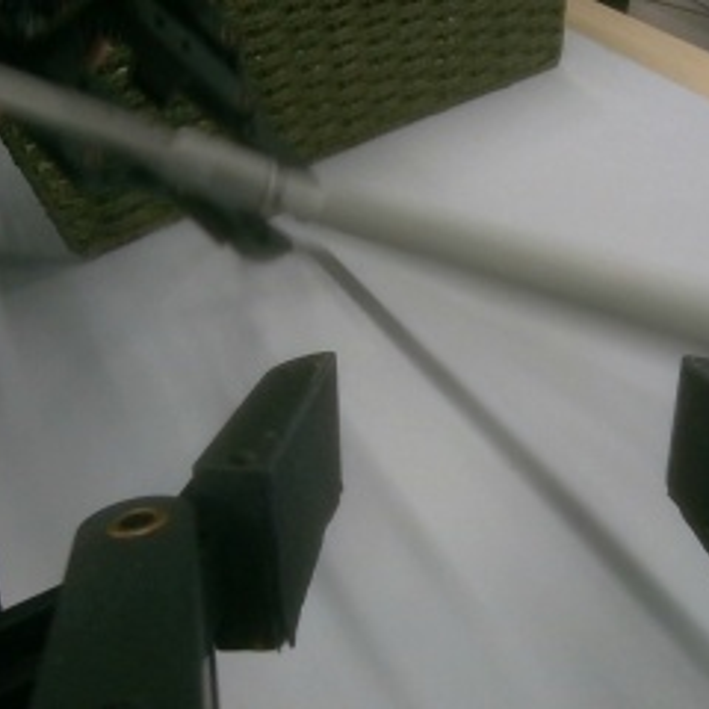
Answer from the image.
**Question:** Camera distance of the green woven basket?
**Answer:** 15.4 inches

